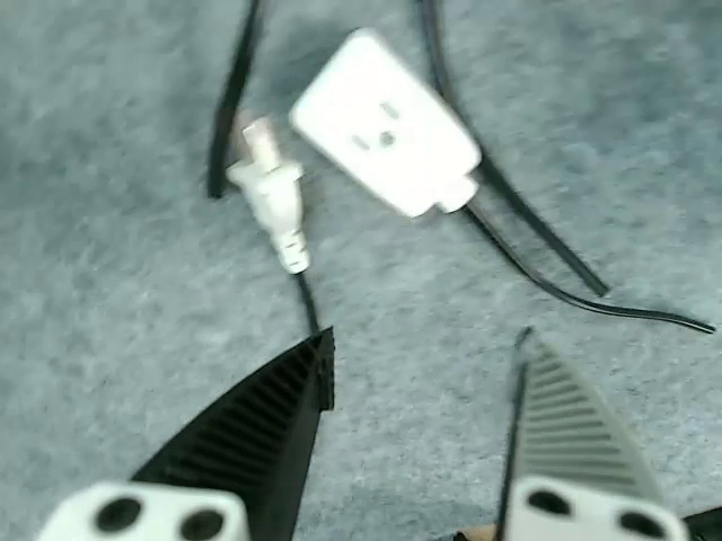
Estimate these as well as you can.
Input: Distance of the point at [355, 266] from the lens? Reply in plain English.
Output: The depth of the point at [355, 266] is 18.4 centimeters.
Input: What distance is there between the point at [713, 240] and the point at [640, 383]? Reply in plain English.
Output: A string stretched from the point at [713, 240] to the point at [640, 383] would measure 6.8 centimeters.
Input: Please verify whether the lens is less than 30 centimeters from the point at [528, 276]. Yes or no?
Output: Yes
